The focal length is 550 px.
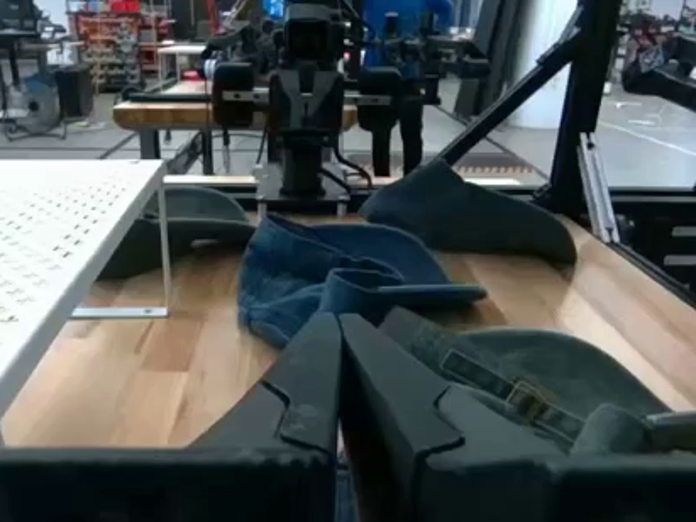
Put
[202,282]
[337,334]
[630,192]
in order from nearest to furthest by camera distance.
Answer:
[337,334] → [202,282] → [630,192]

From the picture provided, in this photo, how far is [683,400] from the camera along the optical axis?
1.422 ft

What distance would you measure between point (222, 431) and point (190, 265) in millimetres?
548

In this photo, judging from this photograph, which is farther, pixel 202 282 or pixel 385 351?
pixel 202 282

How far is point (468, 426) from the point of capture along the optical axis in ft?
0.213

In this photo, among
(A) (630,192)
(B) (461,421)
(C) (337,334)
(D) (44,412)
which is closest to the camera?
(B) (461,421)

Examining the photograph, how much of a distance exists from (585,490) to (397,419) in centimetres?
3.2

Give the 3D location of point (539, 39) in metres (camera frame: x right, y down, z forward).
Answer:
(1.106, -1.291, 3.285)

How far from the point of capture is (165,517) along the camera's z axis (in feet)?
0.113

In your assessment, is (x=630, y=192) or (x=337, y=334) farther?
(x=630, y=192)

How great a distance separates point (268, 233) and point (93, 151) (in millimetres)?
3105

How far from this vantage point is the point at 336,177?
0.755 metres

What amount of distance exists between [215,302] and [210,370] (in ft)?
0.374

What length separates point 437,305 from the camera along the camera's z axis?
20.07 inches

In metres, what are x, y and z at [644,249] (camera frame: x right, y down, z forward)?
(0.483, -0.019, 0.946)

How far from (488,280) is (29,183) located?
45.9 centimetres

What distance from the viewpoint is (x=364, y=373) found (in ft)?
0.264

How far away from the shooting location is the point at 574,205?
32.50 inches

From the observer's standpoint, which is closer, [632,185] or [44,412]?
[44,412]

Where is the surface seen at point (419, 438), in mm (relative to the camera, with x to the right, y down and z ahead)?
(8, 20, 62)

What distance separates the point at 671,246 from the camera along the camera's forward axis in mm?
948

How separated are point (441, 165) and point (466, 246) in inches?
4.07

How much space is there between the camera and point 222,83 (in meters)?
0.572
